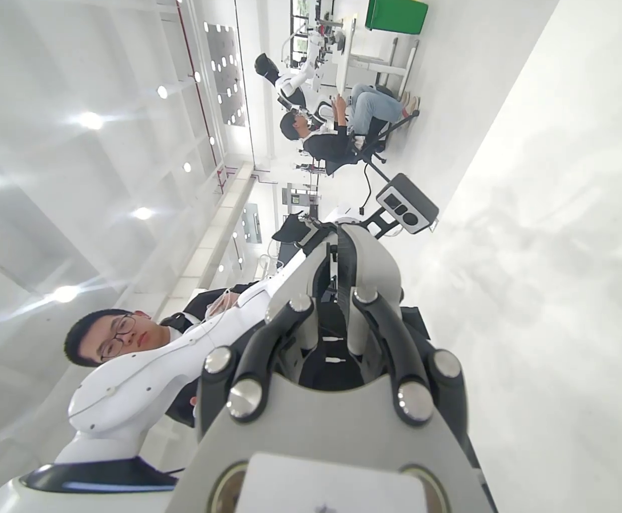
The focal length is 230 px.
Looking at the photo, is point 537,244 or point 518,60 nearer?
point 537,244

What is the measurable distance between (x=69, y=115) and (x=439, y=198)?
516.2 centimetres

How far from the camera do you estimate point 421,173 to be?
1.689 metres

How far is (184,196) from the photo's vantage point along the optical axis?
4.883m

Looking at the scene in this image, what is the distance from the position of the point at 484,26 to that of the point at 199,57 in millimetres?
5847

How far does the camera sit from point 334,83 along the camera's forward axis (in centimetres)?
259.4

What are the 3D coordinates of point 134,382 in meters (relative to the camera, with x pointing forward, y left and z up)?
(0.441, 0.304, -0.218)

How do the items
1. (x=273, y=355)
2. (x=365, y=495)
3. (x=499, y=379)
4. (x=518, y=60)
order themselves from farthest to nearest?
(x=518, y=60)
(x=499, y=379)
(x=273, y=355)
(x=365, y=495)

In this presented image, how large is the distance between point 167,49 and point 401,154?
17.397ft

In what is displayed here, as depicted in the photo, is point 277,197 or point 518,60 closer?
point 518,60

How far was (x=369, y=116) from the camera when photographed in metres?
1.736

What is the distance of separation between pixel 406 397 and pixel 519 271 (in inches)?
11.34

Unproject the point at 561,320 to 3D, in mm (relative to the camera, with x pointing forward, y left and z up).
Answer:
(201, -244, -63)

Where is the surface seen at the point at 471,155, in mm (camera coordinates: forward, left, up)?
(1140, -911, 574)

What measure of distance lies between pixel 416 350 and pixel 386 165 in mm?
2720

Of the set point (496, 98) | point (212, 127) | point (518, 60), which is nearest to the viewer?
point (518, 60)

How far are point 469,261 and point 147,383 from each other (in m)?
0.588

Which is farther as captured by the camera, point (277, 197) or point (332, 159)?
point (277, 197)

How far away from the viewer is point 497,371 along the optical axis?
272 mm

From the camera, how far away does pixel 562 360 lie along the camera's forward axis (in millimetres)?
201

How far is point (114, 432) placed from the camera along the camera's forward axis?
0.410 meters

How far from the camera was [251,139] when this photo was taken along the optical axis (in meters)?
5.824

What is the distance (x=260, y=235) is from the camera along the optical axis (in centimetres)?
591.5
